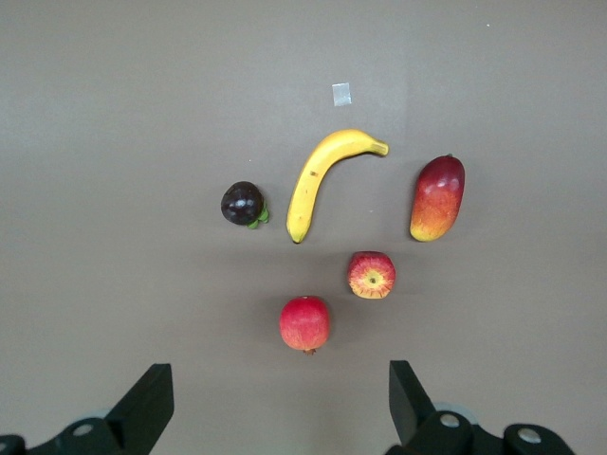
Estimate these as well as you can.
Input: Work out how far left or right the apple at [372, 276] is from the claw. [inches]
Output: right: 4 inches
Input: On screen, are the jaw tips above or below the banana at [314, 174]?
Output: below
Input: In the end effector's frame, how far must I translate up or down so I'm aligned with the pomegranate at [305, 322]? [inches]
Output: down: 4 inches
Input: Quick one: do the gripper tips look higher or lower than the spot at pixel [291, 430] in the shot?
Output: higher
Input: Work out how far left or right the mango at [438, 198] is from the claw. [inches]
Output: right: 7 inches
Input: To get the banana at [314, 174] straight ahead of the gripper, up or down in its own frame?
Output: up
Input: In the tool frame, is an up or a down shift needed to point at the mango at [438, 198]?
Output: up
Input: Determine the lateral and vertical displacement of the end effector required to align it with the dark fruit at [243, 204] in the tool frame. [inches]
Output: left: 3 inches / up: 3 inches
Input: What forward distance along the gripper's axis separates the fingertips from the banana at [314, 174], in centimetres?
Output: 35 centimetres
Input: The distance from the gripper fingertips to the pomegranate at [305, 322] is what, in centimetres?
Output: 37 centimetres
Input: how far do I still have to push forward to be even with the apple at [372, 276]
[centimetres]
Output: 34 centimetres
